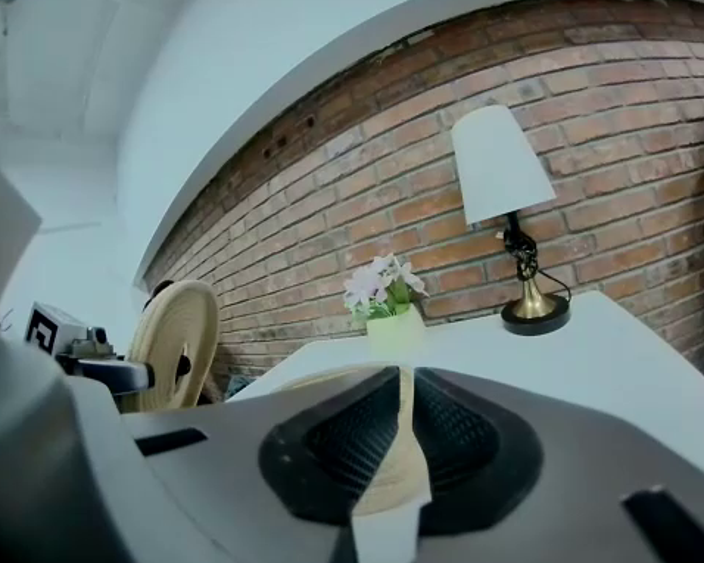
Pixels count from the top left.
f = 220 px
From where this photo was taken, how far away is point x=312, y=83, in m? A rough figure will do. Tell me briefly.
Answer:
The estimated depth of point x=312, y=83 from the camera is 0.47 metres.
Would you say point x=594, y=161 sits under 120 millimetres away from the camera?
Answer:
no
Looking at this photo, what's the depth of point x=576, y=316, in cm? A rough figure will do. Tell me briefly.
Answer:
From where the picture was taken, point x=576, y=316 is about 27 centimetres away.
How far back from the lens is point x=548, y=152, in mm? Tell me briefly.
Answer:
The depth of point x=548, y=152 is 292 millimetres.
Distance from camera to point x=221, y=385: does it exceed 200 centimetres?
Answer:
no
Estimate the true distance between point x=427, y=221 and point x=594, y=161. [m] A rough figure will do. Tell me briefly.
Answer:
Point x=427, y=221 and point x=594, y=161 sit about 0.40 metres from each other.
